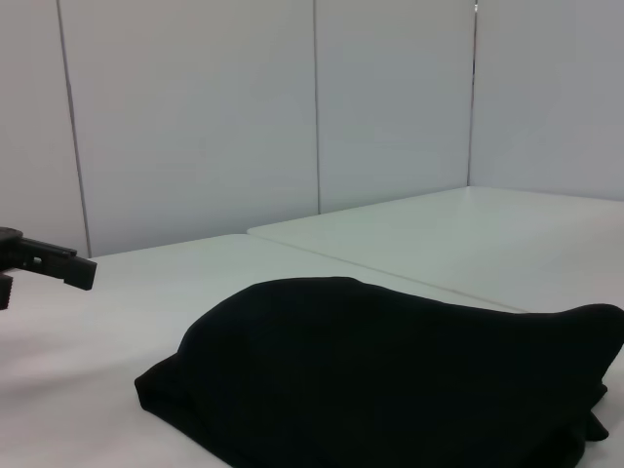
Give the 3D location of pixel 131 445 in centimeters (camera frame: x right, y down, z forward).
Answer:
(-10.8, 12.2, 34.6)

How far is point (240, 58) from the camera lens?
90.7 centimetres

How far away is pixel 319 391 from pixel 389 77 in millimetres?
809

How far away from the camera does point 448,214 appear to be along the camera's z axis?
1005mm

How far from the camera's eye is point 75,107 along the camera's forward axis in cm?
78.6

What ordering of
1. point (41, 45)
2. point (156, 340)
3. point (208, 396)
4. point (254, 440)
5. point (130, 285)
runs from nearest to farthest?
1. point (254, 440)
2. point (208, 396)
3. point (156, 340)
4. point (130, 285)
5. point (41, 45)

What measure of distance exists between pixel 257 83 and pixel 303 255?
1.074 ft

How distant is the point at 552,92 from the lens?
1077 millimetres

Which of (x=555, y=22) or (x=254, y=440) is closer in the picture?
(x=254, y=440)

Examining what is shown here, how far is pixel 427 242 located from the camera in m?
0.806

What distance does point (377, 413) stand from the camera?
36.1 cm

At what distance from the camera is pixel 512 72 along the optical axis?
3.708 feet

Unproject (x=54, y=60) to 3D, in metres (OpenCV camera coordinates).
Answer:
(-0.337, -0.223, 0.761)

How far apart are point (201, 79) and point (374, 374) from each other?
0.613 meters

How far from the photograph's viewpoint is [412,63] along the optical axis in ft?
3.639

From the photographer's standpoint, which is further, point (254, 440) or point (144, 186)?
point (144, 186)

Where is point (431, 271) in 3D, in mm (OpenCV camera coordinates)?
(128, 41, 667)

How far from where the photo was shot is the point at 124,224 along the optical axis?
0.849m

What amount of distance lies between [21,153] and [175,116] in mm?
210

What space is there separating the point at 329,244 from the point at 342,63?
367 millimetres

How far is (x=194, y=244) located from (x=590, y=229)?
566mm

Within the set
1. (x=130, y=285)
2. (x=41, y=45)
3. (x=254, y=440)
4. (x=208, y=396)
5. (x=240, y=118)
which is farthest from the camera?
(x=240, y=118)

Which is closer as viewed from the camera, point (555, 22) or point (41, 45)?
point (41, 45)
